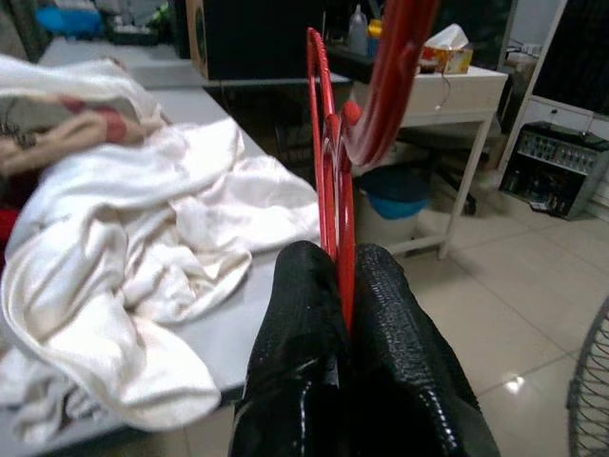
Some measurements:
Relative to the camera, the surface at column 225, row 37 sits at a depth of 82.2 centimeters.
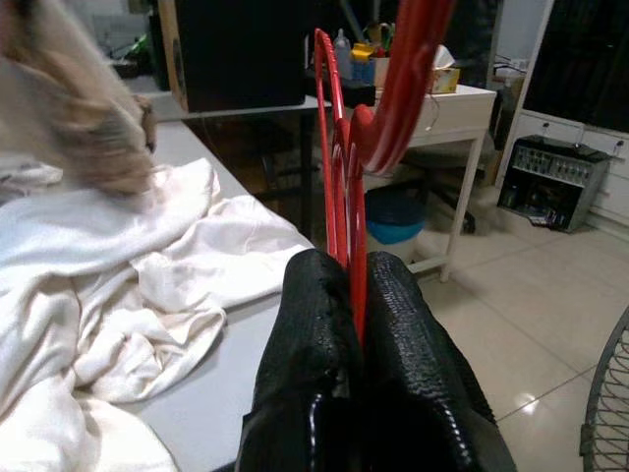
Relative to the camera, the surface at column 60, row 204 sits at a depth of 25.3 centimeters.
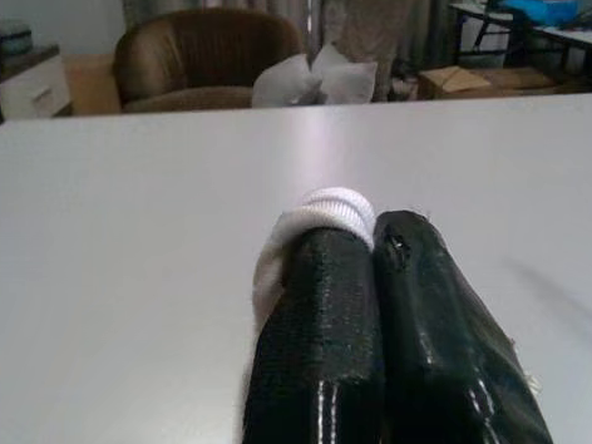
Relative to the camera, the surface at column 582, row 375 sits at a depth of 29.9 centimeters.
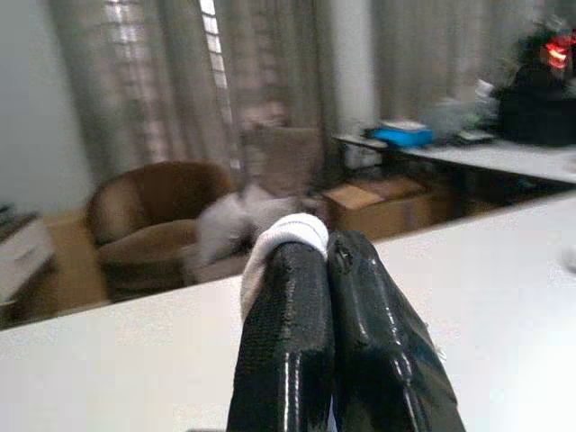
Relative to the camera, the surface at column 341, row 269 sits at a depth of 7.7 centimeters.
